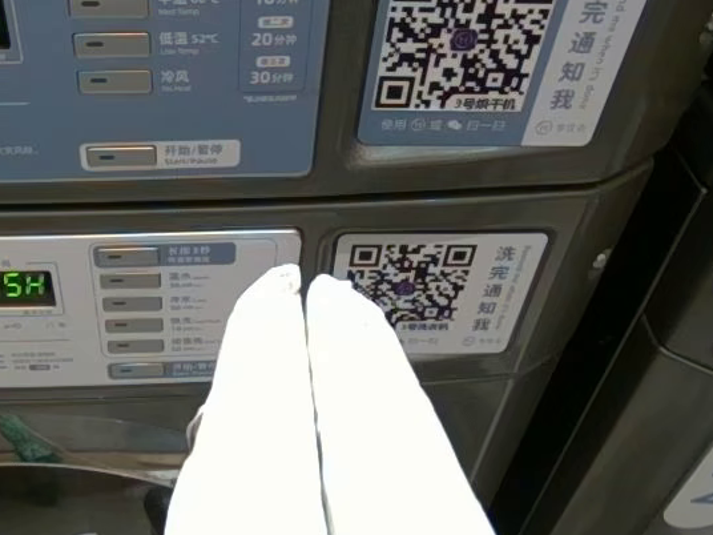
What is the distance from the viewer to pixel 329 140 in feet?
1.210

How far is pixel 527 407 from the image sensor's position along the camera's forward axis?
565 millimetres

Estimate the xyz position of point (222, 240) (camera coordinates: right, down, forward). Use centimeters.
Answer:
(-6.0, -1.2, 39.4)

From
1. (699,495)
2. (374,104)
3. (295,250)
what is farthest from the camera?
(699,495)

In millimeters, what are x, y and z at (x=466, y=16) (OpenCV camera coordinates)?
(38, -91, 345)

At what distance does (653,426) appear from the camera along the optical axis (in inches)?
22.91

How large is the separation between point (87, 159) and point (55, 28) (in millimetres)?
57

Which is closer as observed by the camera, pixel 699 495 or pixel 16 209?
pixel 16 209

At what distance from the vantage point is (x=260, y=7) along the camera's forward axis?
1.051ft

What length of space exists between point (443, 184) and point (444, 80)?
51 millimetres

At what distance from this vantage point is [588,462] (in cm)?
63.4

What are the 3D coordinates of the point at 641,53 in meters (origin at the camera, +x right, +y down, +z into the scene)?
(0.109, -0.082, 0.374)

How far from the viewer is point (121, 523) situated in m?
0.592

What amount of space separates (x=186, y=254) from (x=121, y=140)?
69 mm

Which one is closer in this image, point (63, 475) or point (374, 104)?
point (374, 104)

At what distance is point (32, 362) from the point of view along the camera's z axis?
430 millimetres

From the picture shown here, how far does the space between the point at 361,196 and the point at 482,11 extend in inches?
3.63

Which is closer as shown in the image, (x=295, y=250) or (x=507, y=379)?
(x=295, y=250)

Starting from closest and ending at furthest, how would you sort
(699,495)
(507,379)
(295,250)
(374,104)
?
(374,104) → (295,250) → (507,379) → (699,495)

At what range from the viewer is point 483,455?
57.8cm

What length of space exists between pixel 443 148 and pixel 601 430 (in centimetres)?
30.6

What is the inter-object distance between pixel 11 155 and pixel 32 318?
0.321 feet

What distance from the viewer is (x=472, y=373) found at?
50.7cm
